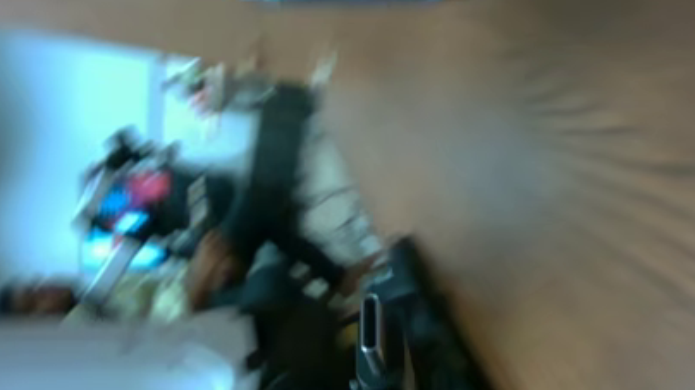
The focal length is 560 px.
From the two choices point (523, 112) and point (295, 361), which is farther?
point (523, 112)

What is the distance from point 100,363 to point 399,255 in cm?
26.2

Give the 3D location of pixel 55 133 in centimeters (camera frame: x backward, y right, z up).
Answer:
(-336.9, -163.2, 34.3)

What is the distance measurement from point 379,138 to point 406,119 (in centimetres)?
7.1

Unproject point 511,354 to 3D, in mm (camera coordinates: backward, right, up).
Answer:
(-359, 110, -107)

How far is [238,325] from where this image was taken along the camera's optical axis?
36.0 cm

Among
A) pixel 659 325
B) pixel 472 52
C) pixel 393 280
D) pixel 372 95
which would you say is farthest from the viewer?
pixel 372 95

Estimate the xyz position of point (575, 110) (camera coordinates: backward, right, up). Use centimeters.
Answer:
(-32.2, 13.6, 5.0)

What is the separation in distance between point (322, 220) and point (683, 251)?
2619 mm

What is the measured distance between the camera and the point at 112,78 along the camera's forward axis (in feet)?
10.781

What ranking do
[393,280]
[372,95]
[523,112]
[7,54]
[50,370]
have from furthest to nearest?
[7,54] → [372,95] → [393,280] → [523,112] → [50,370]

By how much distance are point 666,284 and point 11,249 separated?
12.893 feet

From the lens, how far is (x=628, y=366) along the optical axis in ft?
0.873

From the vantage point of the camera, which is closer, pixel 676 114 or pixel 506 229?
pixel 676 114

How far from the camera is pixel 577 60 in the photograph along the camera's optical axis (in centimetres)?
32.5

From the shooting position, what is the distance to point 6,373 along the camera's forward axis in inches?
11.86

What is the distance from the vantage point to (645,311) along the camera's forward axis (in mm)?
259

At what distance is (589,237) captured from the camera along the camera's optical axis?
301 millimetres

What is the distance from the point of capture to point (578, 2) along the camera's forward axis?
328mm

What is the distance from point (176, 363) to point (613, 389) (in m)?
0.242

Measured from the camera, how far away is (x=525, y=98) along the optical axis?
1.214 ft

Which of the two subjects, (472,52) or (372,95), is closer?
(472,52)

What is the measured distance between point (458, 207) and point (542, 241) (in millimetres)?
109
